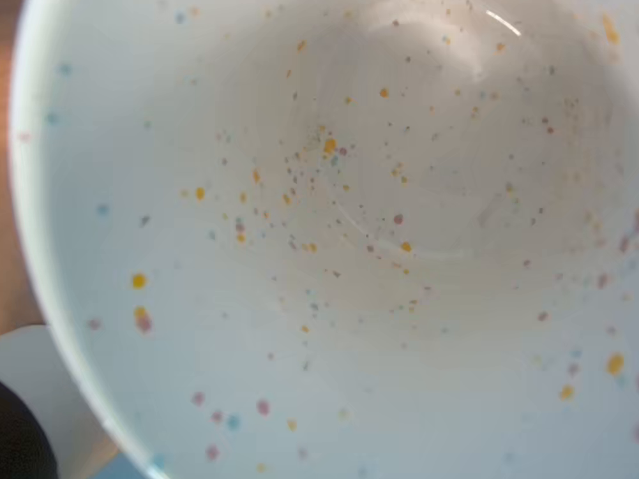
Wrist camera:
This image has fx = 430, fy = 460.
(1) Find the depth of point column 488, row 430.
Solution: Depth: 6.6cm.
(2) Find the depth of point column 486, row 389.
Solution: Depth: 7.1cm.
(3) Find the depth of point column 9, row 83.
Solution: Depth: 18.2cm.
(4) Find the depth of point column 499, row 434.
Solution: Depth: 6.5cm.
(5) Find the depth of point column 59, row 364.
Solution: Depth: 18.8cm.
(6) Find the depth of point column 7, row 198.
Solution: Depth: 19.8cm.
